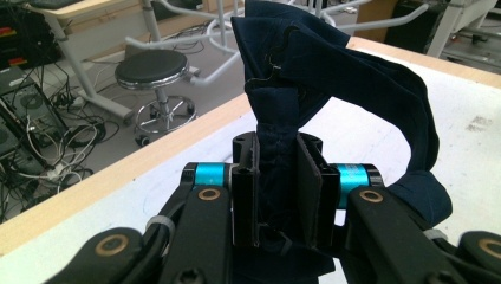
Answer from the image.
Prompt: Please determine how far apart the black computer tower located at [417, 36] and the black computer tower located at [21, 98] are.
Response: The segment joining the black computer tower located at [417, 36] and the black computer tower located at [21, 98] has a length of 98.1 in.

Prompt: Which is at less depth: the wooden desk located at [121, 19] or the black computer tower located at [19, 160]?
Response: Of the two, the wooden desk located at [121, 19] and the black computer tower located at [19, 160], the one nearest the camera is the black computer tower.

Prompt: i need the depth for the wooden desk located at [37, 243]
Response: The wooden desk located at [37, 243] sits 11.6 in from the camera.

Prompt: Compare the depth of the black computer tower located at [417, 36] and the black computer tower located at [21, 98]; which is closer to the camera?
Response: Of the black computer tower located at [417, 36] and the black computer tower located at [21, 98], the shallower in depth is the black computer tower located at [21, 98].

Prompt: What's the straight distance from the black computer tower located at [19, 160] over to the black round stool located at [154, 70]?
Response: Measured in 3D, the distance from the black computer tower located at [19, 160] to the black round stool located at [154, 70] is 30.5 in.

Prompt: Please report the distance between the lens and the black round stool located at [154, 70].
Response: The camera is separated from the black round stool located at [154, 70] by 42.3 in.

